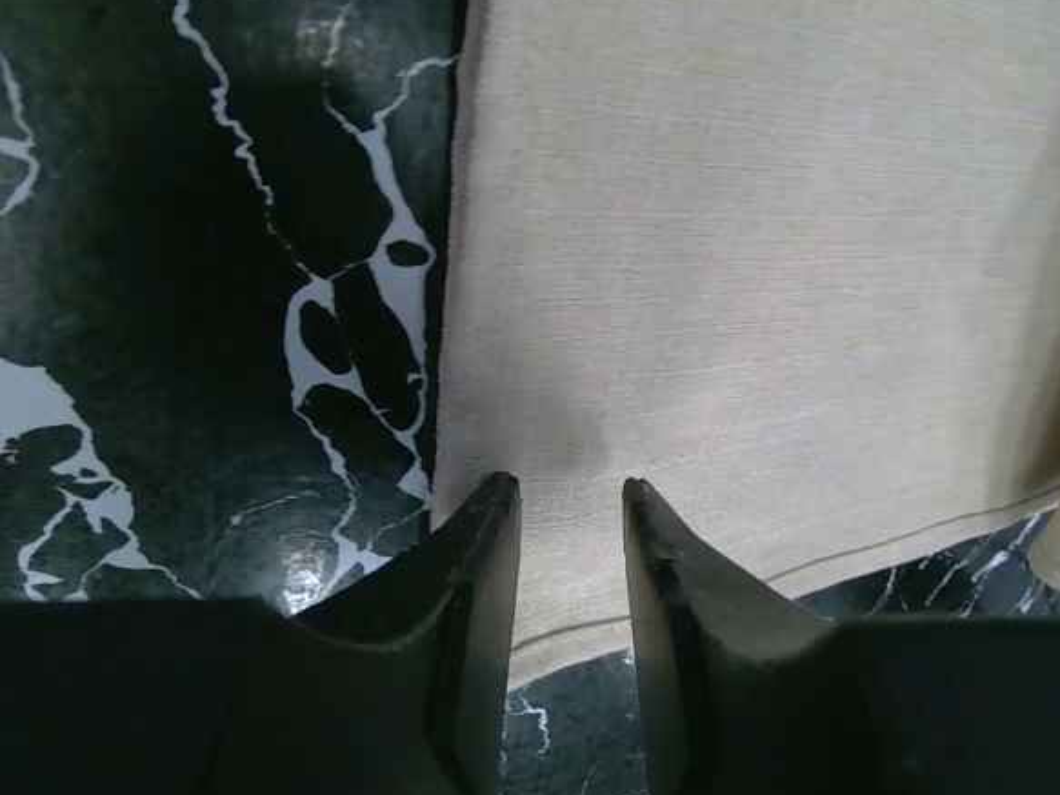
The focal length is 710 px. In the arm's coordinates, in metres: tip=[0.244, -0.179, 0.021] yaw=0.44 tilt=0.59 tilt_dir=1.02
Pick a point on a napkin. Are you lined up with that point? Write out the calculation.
Napkin: at (764, 270)
Where the gripper would land: (552, 468)
Gap right in the image ≈ 0.052 m
Gap up in the image ≈ 0.037 m
Image right, in the arm's axes = (cos(yaw), sin(yaw)) = (cos(0.44), sin(0.44)) = (0.905, 0.426)
Image up, in the arm's axes = (-sin(yaw), cos(yaw)) = (-0.426, 0.905)
Move = gap right × image right + gap up × image up = 0.052 × (0.905, 0.426) + 0.037 × (-0.426, 0.905) = (0.031, 0.056) m
Target = tip + move = (0.244, -0.179) + (0.031, 0.056) = (0.275, -0.123) m
Length of the move = √(0.031² + 0.056²) = 0.064 m
Lined up (within 0.02 m)? 0.064 ≥ 0.02, so no
